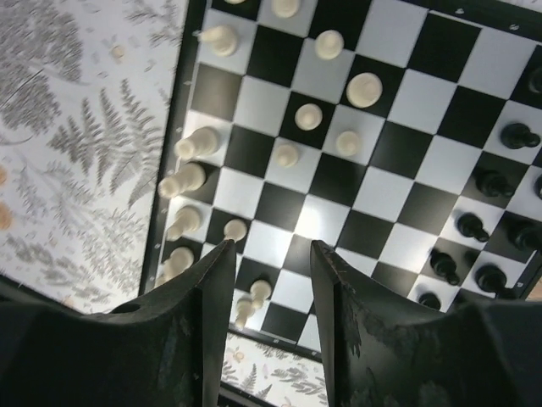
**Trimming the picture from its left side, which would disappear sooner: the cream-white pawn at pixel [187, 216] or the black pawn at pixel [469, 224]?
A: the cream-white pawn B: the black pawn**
A

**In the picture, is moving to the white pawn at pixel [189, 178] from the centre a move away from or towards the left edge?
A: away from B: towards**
B

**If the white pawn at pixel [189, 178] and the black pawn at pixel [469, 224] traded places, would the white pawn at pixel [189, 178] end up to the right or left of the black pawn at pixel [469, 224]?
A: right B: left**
A

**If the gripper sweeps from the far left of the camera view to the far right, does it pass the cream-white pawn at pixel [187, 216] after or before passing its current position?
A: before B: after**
A

